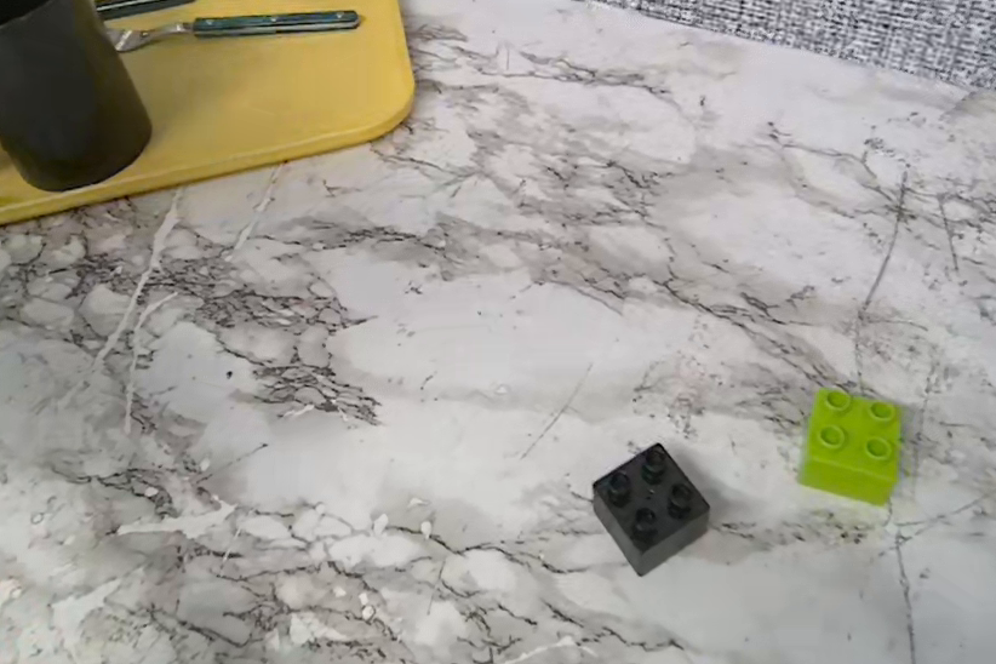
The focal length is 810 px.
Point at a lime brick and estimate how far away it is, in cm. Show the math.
Pixel: (851, 428)
Edges: (840, 495), (865, 399)
Span in the image = sqrt((865 - 840)**2 + (495 - 399)**2) = 99 px
Real span ~ 3.6 cm
Depth = focal length * real span / span in the image = 810 * 3.6 / 99 = 29.5 cm
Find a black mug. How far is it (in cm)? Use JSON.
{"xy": [43, 109], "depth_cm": 44.2}
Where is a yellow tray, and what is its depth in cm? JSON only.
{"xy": [245, 99], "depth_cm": 52.0}
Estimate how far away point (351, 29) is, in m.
0.56
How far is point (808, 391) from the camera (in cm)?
34.7
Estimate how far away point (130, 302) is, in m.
0.42
